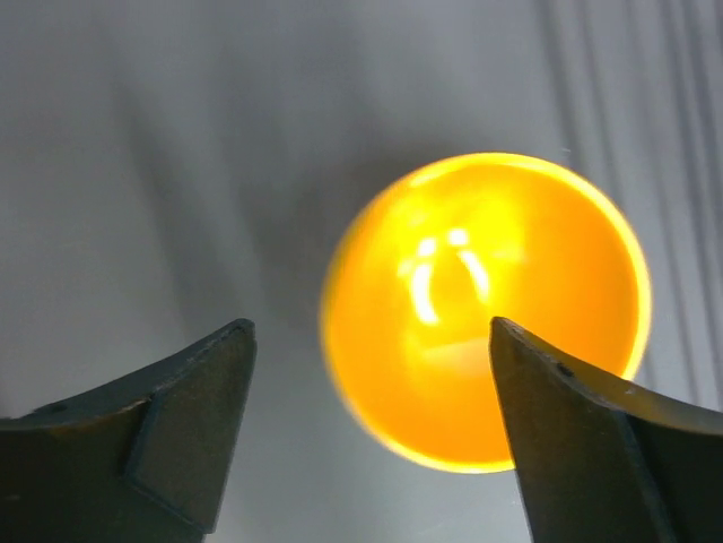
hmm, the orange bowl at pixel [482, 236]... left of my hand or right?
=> right
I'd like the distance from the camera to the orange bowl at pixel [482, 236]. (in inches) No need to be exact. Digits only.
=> 7
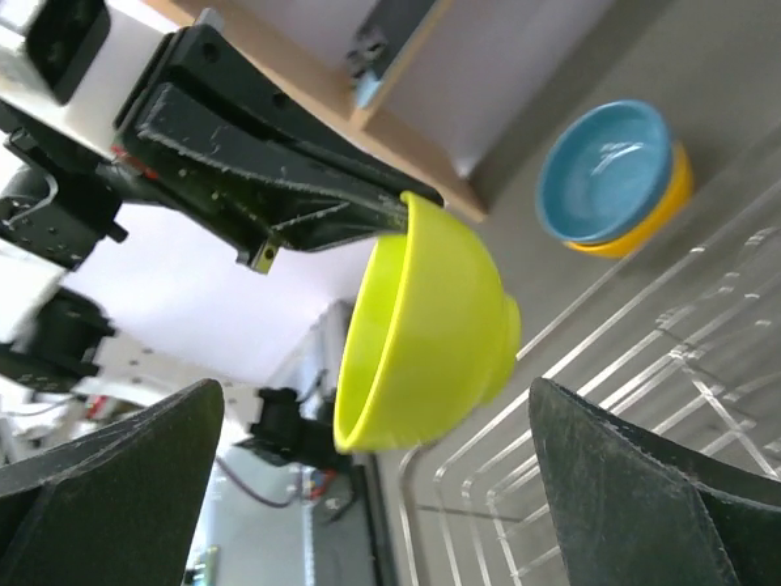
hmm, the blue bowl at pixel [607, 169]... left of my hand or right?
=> right
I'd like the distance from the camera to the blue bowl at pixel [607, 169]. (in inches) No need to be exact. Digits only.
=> 18
